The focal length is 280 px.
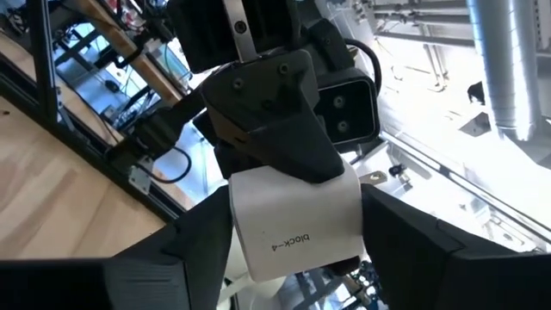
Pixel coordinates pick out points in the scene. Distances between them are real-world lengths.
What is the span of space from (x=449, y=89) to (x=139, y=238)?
3.878 metres

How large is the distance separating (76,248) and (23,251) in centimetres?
6.2

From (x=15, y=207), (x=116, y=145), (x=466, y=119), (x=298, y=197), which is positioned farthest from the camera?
(x=466, y=119)

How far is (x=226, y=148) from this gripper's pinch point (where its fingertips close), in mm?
74

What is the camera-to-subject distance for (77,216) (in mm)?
399

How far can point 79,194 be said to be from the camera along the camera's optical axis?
0.430 metres

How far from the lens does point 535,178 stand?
2.776 metres

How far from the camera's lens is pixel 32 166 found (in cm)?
38.6

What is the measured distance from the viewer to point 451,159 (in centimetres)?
387.8

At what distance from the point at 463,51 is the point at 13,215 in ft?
12.098

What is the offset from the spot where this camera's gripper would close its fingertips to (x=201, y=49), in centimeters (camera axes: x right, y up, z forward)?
(-4.8, 7.1, 3.5)

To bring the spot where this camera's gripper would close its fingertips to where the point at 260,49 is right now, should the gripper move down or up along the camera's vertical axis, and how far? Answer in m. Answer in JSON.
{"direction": "up", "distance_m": 0.074}

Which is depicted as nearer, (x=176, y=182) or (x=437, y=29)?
(x=176, y=182)

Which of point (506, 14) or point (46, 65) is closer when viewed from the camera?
point (46, 65)

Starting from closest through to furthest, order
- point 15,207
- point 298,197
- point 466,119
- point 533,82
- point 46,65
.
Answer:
1. point 298,197
2. point 15,207
3. point 46,65
4. point 533,82
5. point 466,119

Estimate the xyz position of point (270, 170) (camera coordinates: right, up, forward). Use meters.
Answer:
(-0.001, -0.007, 0.105)

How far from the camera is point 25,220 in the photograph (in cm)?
33.2

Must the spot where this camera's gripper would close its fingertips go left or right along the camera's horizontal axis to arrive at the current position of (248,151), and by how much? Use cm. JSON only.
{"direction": "left", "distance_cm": 2.1}

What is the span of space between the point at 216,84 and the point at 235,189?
0.053 metres

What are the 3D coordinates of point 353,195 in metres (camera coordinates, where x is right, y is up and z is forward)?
(0.027, -0.014, 0.095)

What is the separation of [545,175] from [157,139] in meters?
3.552

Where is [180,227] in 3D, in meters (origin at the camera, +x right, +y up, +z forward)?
(-0.024, -0.019, 0.071)

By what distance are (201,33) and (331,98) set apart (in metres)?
0.090

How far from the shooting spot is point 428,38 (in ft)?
10.628

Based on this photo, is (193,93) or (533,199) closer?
(193,93)

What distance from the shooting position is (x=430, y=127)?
12.963 ft

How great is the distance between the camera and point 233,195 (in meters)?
0.095
